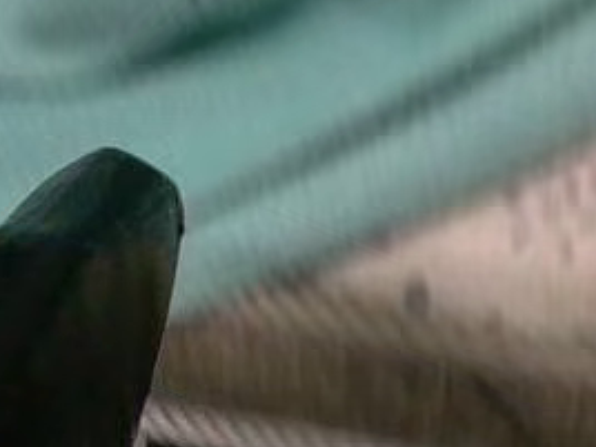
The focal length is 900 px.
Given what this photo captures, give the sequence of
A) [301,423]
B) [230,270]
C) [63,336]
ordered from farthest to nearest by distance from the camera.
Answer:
[301,423], [230,270], [63,336]

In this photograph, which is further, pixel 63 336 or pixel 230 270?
pixel 230 270

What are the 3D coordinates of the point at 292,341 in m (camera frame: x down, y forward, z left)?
(0.024, 0.191, 0.001)

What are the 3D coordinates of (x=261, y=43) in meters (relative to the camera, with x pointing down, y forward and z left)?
(-0.033, 0.165, 0.006)

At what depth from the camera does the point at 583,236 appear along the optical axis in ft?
0.569

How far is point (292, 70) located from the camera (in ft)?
0.549

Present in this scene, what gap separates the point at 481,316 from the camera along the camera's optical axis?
0.584ft

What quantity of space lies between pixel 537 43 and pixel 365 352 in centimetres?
7.3

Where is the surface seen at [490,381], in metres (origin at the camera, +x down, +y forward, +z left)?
(0.032, 0.183, -0.039)

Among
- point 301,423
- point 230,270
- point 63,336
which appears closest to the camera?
point 63,336

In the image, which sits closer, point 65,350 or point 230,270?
point 65,350

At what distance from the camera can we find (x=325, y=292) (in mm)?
183

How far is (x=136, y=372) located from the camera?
0.093m

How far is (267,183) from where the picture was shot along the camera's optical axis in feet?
0.567

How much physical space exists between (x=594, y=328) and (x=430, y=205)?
4.0 cm

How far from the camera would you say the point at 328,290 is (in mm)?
183

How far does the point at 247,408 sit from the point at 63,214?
0.129 metres

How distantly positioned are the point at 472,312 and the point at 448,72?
0.160 feet

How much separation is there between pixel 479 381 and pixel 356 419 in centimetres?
3.0

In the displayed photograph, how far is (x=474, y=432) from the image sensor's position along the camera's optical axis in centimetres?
19.0

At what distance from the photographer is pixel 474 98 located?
0.537 ft
